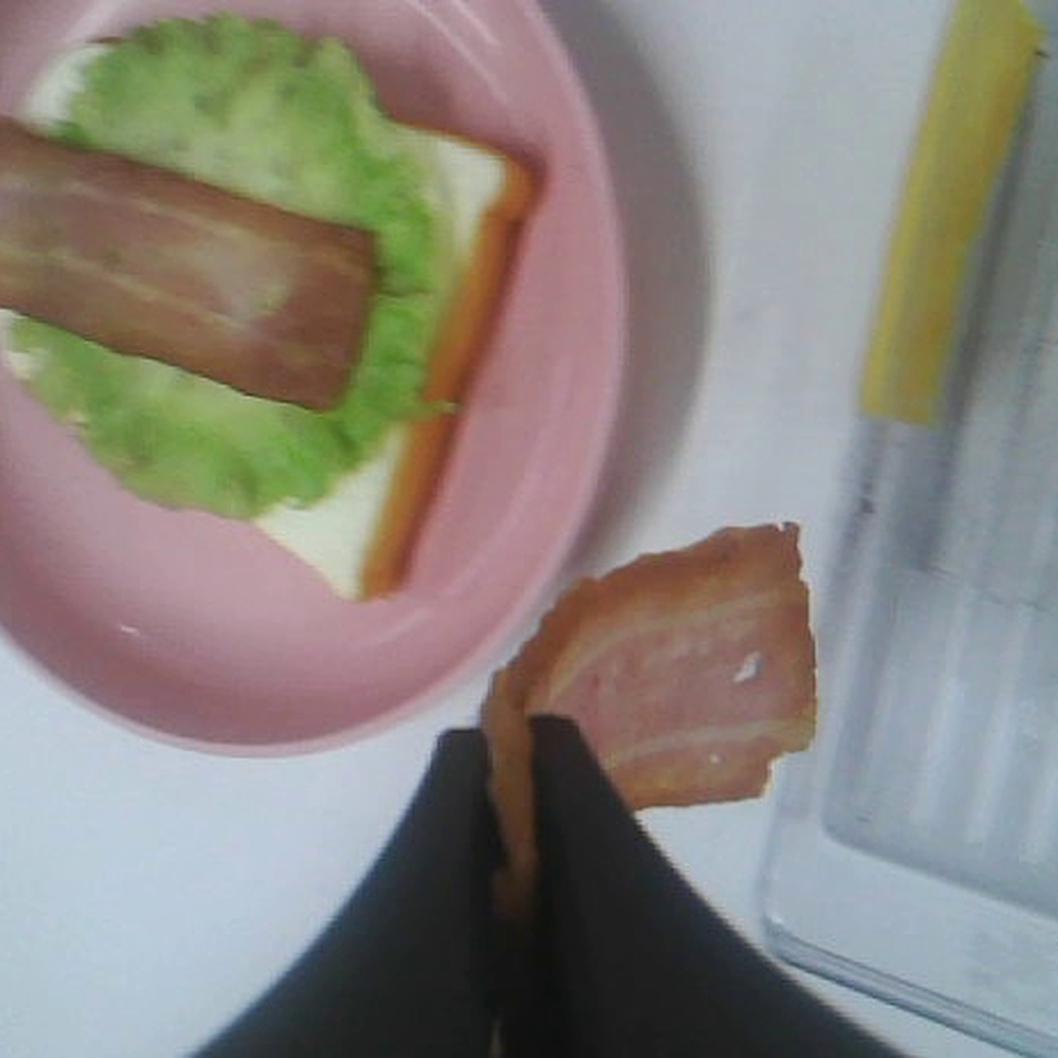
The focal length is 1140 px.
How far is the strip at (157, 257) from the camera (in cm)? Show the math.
Real size ~ 4.2 cm
Edges: (127, 353), (183, 176)
Apparent size = sqrt((183 - 127)**2 + (353 - 176)**2) = 186 px
Distance from the camera = focal length * real size / apparent size = 1140 * 4.2 / 186 = 25.7 cm
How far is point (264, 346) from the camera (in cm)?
25.2
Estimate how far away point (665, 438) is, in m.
0.257
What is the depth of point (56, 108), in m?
0.271
